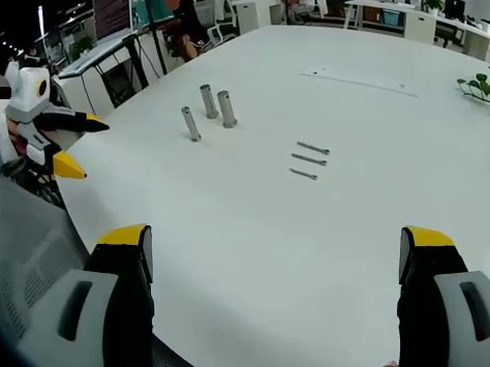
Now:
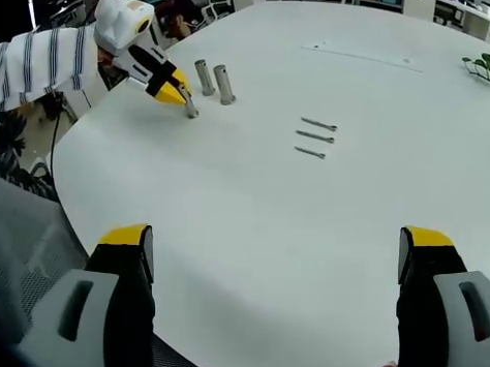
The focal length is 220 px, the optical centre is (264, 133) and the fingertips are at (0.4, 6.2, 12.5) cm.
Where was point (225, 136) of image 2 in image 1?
[226, 158]
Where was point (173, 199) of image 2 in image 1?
[174, 212]
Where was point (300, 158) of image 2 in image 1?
[294, 179]
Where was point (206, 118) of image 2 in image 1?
[208, 140]
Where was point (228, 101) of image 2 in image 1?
[230, 125]
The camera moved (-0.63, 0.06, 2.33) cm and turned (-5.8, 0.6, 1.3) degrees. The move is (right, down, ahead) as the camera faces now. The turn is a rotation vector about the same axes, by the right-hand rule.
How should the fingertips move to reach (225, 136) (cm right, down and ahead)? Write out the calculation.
In image 1: (226, 158)
Lens distortion: small
With the camera's turn undone = (226, 158) rotated by (5.8, -0.6, -1.3) degrees = (224, 137)
Shift in x = 224 − 225 = -1 px, too small to triangulate
Depth by eye ≈ 30.0 cm
Right of the camera = (x − centre x) × depth ÷ focal length = (225 − 264) × 30.0 ÷ 220 = -5.3 cm
Down from the camera = (y − centre y) × depth ÷ focal length = (136 − 133) × 30.0 ÷ 220 = 0.4 cm
From the fingertips = (right, down, depth) − fingertips = (-5.3, 0.4, 30.0) − (0.4, 6.2, 12.5) = (-5.7, -5.8, 17.5) cm
If I closed now, would that point be between the fingertips? no
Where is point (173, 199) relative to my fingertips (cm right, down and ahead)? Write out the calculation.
In image 1: (174, 212)
Lens distortion: too large to triangulate
Depth by eye ≈ 23.5 cm
Right of the camera ≈ -10.8 cm
Down from the camera ≈ 7.8 cm
From the fingertips = (right, down, depth) − fingertips = (-10.8, 7.8, 23.5) − (0.4, 6.2, 12.5) = (-11.2, 1.6, 11.0) cm
If I closed now, would that point be between the fingertips? no
